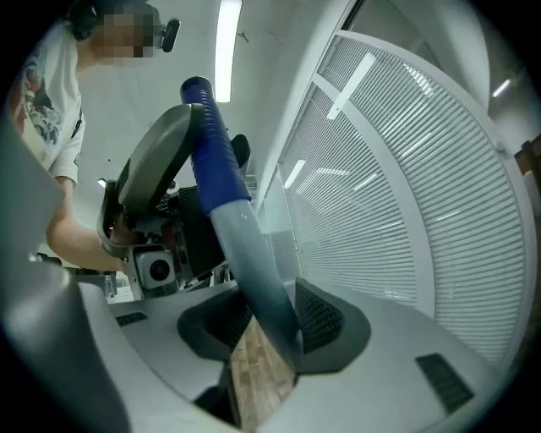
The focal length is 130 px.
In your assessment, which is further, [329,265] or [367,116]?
[329,265]

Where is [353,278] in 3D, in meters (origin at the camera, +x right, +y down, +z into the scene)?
(0.554, 0.424, 0.752)

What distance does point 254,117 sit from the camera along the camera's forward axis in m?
2.313

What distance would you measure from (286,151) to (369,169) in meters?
1.201

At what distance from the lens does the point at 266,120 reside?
6.939 ft

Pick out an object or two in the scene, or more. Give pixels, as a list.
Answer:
- grey shaft (254,262)

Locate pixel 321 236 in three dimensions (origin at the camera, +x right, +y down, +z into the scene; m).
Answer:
(0.428, 0.169, 1.096)

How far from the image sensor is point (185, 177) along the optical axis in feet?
10.247

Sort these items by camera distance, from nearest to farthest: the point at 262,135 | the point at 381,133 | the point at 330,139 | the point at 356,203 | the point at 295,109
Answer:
the point at 381,133, the point at 356,203, the point at 330,139, the point at 295,109, the point at 262,135

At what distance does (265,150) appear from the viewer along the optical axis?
2.466m

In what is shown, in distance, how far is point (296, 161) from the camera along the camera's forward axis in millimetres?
1385

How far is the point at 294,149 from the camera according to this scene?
1375mm

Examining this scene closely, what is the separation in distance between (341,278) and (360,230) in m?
0.423

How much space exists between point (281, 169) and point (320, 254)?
130.0 centimetres

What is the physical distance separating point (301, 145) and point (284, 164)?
0.490 m

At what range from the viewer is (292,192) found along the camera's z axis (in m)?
1.572

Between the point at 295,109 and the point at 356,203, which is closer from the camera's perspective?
the point at 356,203

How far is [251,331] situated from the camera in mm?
1514
